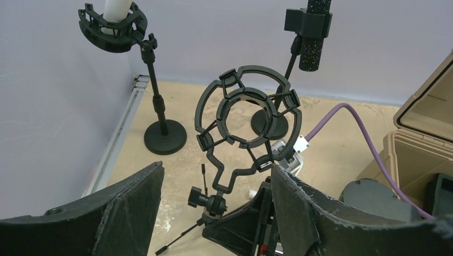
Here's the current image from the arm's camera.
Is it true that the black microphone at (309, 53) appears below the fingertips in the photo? No.
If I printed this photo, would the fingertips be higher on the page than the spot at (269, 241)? Yes.
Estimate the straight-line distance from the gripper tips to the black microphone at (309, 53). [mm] About 371 millimeters.
